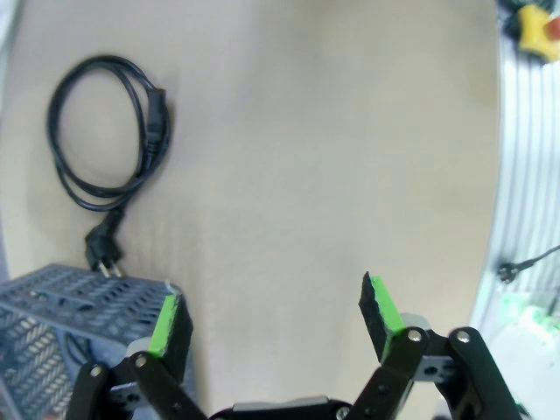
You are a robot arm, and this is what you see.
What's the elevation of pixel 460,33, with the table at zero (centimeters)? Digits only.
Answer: 0.0
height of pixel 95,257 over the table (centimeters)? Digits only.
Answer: 3.3
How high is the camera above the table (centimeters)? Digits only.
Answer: 28.3
